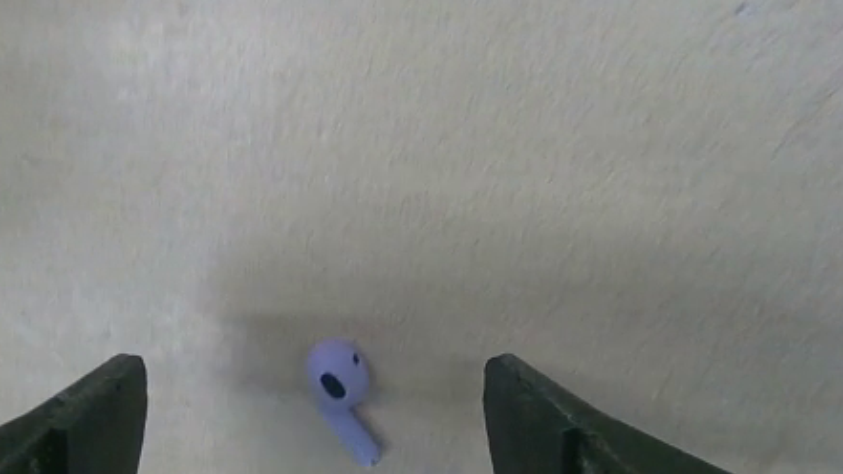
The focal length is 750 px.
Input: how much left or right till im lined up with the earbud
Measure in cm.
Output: right: 0.5 centimetres
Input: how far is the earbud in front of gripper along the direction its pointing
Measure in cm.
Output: 1.1 centimetres
